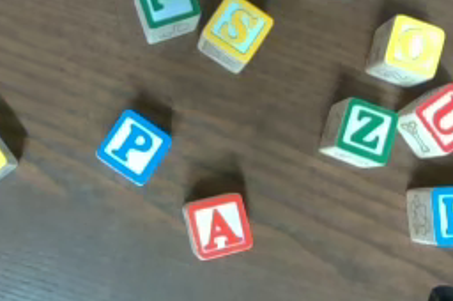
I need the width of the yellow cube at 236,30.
30 mm.

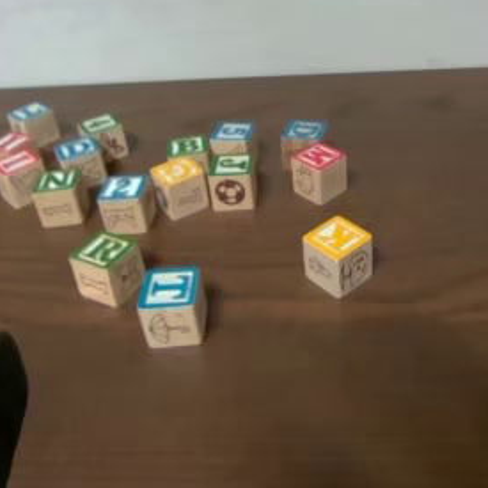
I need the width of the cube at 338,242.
40 mm.

